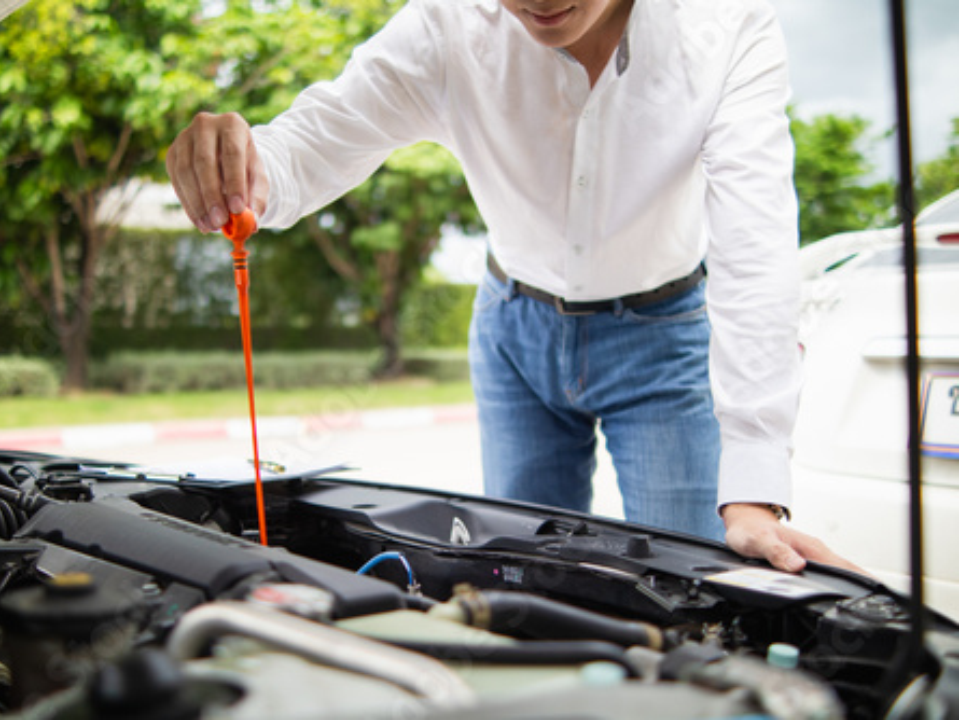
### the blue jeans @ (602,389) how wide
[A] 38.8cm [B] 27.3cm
[A] 38.8cm

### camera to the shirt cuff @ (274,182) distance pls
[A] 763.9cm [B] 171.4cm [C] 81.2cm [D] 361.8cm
[B] 171.4cm

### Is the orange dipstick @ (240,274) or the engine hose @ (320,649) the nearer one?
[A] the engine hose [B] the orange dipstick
[A] the engine hose

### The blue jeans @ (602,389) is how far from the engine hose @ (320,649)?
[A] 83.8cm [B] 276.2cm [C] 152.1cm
[A] 83.8cm

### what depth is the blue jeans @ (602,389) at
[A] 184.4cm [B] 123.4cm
[A] 184.4cm

